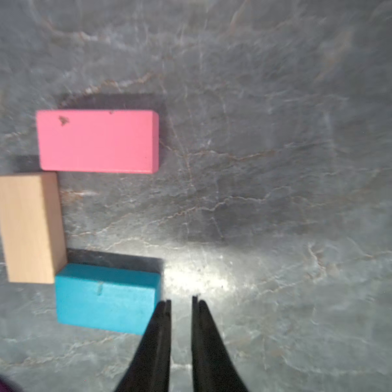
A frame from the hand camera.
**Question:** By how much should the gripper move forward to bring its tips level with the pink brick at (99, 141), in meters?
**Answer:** approx. 0.046 meters

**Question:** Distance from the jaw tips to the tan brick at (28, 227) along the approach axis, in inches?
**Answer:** approx. 1.5 inches

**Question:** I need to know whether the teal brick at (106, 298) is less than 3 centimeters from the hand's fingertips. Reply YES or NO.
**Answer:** NO

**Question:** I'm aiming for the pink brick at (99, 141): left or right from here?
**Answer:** left

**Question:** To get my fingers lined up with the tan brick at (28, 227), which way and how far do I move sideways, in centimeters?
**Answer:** left: 8.4 centimeters

